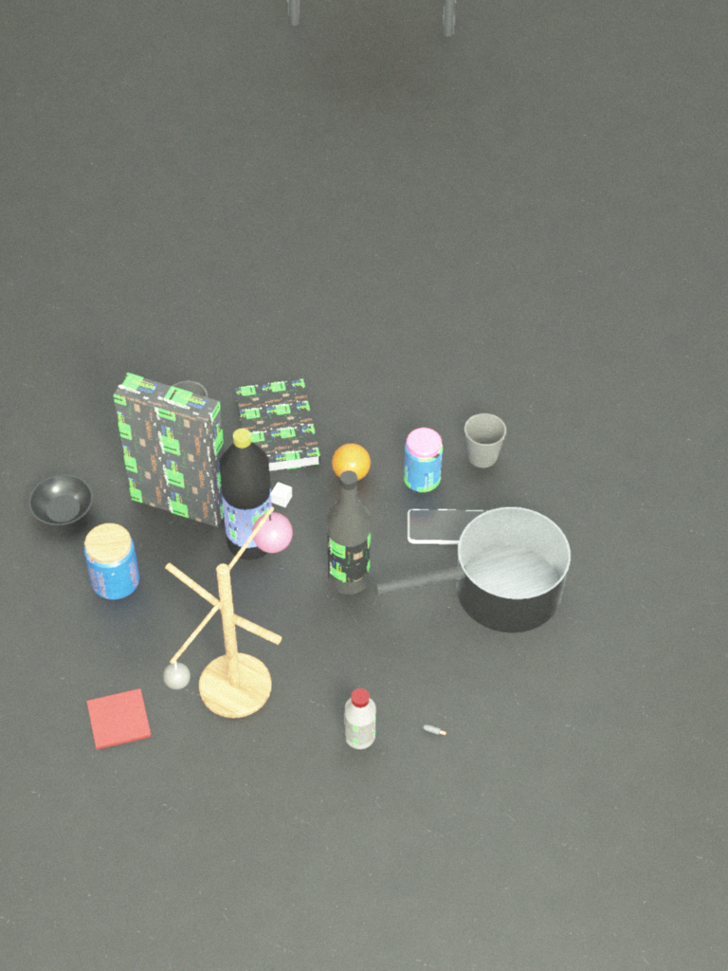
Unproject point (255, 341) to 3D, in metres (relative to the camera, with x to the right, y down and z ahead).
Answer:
(-0.224, -0.296, 3.355)

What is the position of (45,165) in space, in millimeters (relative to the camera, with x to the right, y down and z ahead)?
(-722, -724, 3680)

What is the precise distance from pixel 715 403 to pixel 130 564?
1217mm

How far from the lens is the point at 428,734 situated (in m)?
2.800

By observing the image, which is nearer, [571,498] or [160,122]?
[571,498]

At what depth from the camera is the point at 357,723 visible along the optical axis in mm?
2711

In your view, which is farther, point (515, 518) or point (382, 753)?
point (515, 518)

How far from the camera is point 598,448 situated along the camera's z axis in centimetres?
319.0

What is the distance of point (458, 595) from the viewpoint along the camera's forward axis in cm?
296.6

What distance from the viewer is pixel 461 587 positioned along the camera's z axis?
2.924 metres

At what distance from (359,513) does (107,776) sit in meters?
0.618

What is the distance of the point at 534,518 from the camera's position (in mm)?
2960

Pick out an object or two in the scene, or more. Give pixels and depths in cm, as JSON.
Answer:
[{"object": "bottle", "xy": [244, 492], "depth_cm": 285.8}]

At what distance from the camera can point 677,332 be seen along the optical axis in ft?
11.092

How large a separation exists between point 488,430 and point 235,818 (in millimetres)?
923

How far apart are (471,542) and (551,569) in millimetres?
159

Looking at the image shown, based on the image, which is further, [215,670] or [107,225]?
[107,225]

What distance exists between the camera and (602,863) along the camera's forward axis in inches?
104.61
